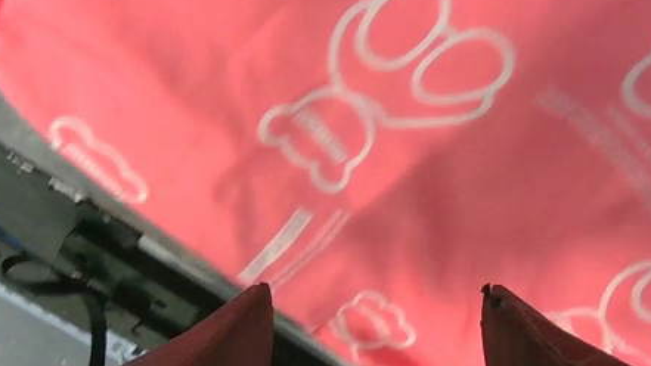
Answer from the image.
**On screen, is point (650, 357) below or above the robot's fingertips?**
below

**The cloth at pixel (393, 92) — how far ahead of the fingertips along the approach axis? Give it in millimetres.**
30 millimetres

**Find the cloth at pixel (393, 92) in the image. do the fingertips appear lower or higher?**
lower

